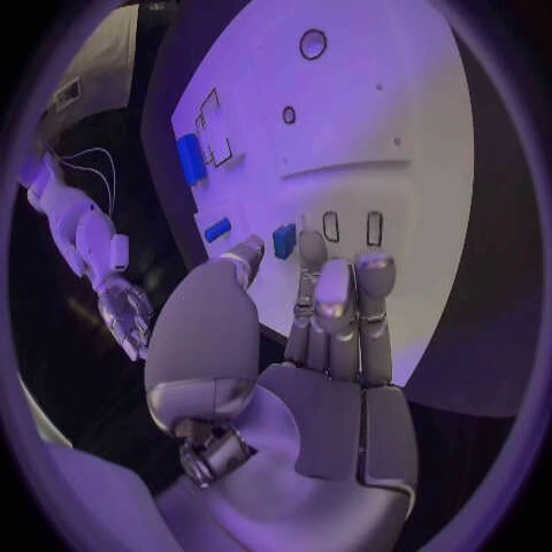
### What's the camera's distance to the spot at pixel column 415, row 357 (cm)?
15.0 centimeters.

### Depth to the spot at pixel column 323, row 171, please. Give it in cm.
11.4 centimeters.

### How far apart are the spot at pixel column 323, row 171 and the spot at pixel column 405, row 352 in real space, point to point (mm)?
198 millimeters.

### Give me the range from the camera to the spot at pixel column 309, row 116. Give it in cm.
9.4 centimeters.

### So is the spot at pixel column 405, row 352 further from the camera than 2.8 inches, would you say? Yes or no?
Yes.

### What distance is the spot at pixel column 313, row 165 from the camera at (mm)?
112 millimeters.

